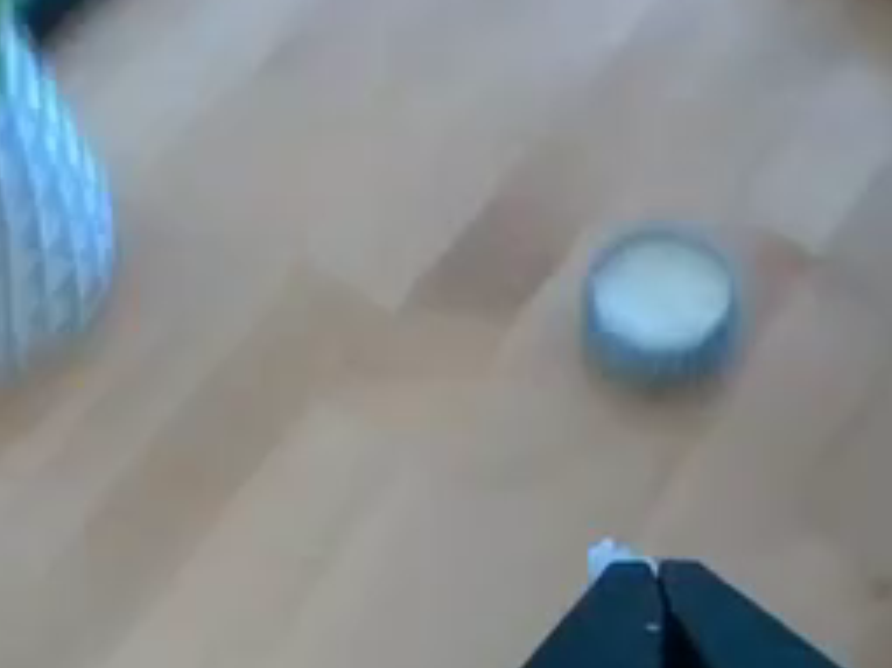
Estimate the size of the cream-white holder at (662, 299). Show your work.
Real size ≈ 6.4 cm
Edges: (582, 309), (743, 309)
Size in pixels = 743 - 582 = 161 px
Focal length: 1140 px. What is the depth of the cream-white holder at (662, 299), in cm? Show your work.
Depth = focal length × real size / size in pixels = 1140 × 6.4 / 161 = 45.3 cm
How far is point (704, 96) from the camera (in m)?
0.54
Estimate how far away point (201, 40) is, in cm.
56.8
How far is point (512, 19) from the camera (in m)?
0.56
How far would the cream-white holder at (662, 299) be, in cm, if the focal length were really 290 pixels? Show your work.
Depth = focal length × real size / size in pixels = 290 × 6.4 / 161 = 11.5 cm
